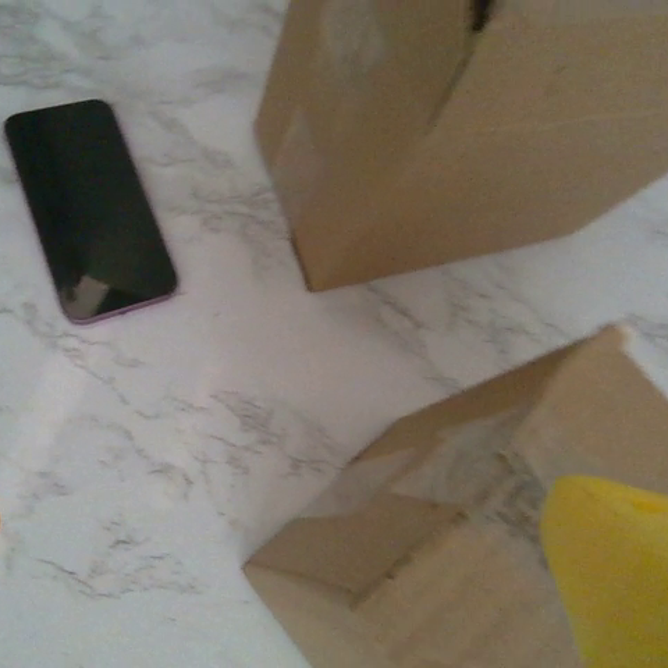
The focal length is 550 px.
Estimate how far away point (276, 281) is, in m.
0.35
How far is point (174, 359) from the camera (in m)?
0.32
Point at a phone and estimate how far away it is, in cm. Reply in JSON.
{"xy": [109, 263], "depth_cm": 32.7}
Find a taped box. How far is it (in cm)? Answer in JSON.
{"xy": [412, 567], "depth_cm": 14.7}
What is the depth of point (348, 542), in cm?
19.3
